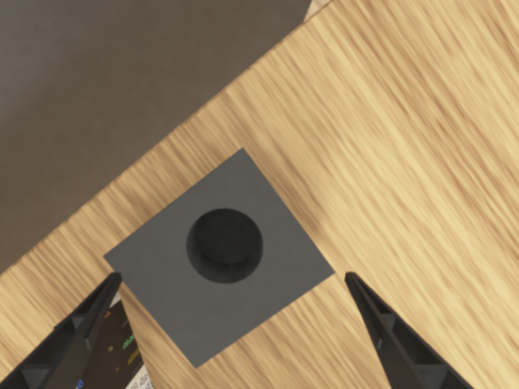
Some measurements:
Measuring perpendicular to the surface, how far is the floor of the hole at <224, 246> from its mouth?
Roughly 4 centimeters.

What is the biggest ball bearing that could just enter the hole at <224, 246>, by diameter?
Roughly 4 centimeters.

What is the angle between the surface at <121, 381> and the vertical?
Roughly 10 degrees.

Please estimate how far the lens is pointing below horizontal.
Roughly 85 degrees.

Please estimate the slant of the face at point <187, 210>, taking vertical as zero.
Roughly 90 degrees.

